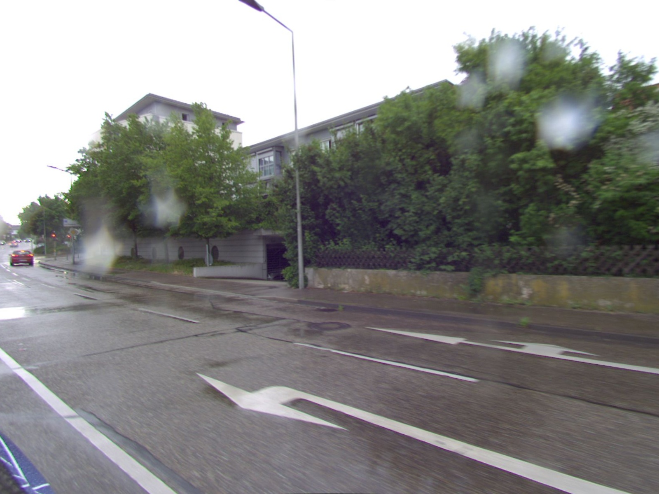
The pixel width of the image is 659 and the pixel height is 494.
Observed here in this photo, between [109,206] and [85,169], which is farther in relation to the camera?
[85,169]

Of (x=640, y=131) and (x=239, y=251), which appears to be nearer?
(x=640, y=131)

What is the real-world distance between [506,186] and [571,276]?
2.77 metres

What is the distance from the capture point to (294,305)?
11.1 m

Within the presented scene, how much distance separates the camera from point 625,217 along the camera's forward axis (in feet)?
26.0

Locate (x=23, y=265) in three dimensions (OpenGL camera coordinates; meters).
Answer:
(-30.11, -1.75, -40.76)

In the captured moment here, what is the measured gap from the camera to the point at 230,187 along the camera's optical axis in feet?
72.6

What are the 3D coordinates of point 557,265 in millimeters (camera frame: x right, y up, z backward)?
(4843, -388, -8685)

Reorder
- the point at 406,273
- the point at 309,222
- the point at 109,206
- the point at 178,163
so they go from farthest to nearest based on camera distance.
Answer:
the point at 109,206 → the point at 178,163 → the point at 309,222 → the point at 406,273

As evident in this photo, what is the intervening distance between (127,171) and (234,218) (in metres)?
9.99

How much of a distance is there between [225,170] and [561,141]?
17332 millimetres

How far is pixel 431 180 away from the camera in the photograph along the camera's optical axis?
10.9 meters

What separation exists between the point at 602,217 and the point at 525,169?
2364mm

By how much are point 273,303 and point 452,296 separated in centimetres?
483

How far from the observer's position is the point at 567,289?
853cm

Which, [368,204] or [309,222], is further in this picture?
[309,222]

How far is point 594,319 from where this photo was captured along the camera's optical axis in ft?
26.7

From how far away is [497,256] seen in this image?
9.52m

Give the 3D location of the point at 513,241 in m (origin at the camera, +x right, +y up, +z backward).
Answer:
(4.29, 0.12, -9.52)

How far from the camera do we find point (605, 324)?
8.00 meters

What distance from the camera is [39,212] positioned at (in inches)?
2841

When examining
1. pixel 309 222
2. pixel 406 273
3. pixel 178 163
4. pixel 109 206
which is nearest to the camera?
pixel 406 273

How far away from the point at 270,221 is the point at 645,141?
56.8ft
